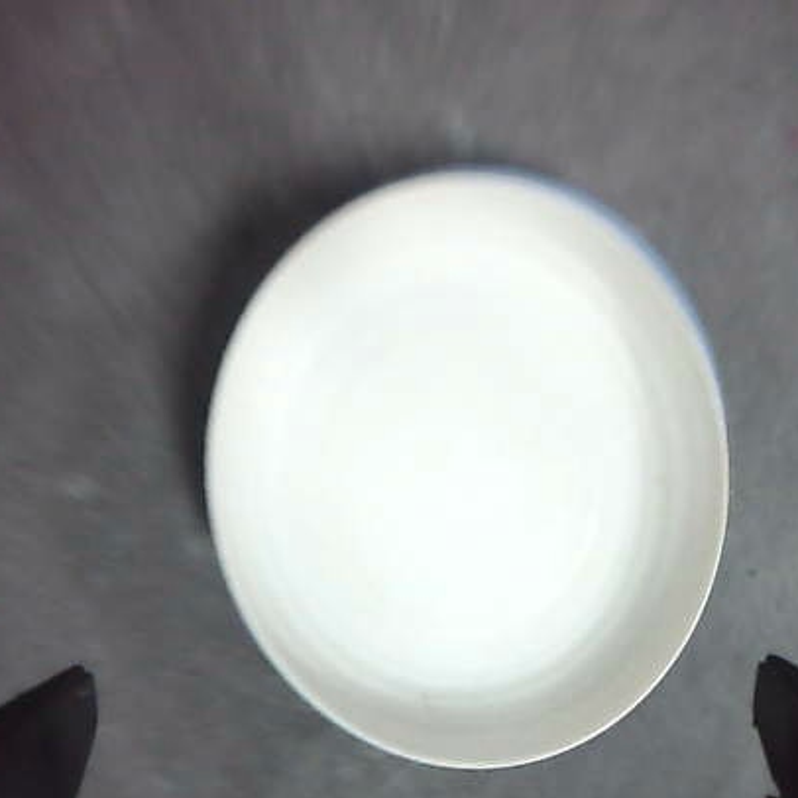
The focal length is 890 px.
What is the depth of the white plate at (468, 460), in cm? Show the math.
Real size ≈ 21.1 cm
Edges: (466, 171), (466, 765)
Apparent size = 765 - 171 = 594 px
Distance = focal length × real size / apparent size = 890 × 21.1 / 594 = 31.6 cm
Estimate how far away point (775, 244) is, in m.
0.394
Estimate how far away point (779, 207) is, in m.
0.394
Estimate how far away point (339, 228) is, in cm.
29.7
